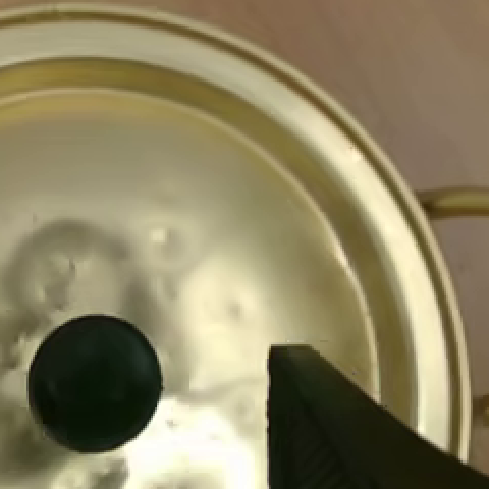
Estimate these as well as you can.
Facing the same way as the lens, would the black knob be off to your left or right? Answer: left
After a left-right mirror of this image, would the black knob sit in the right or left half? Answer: right
